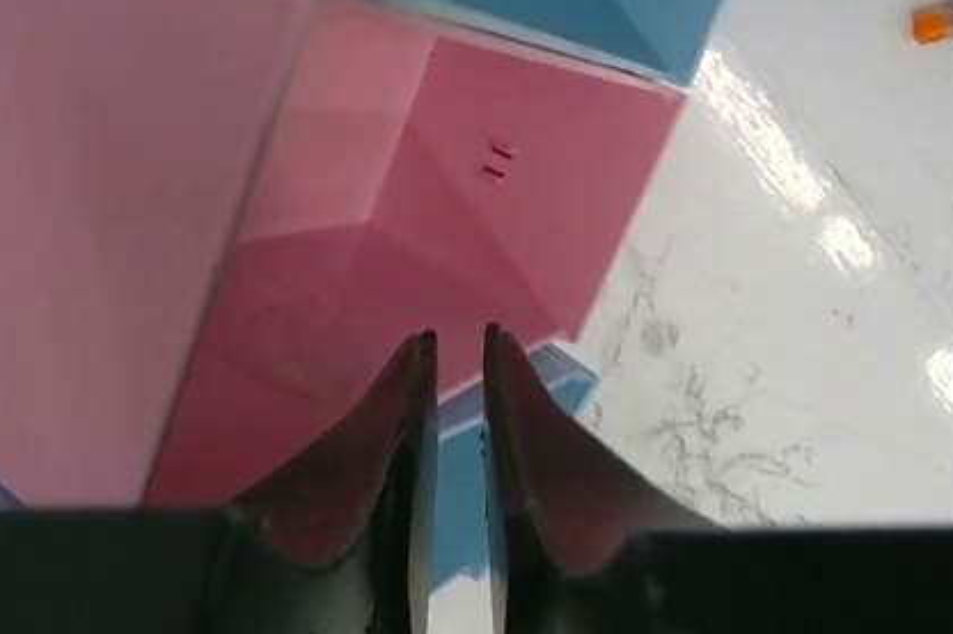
How deep is the marker relative to the fingertips, in the gripper's pointing direction? Answer: Along where the gripper points, the separation between its tips and the marker is 147 mm.
how much left or right till im lined up with the marker Answer: Centering the tool tip on the marker calls for a sideways translation of 148 mm right.
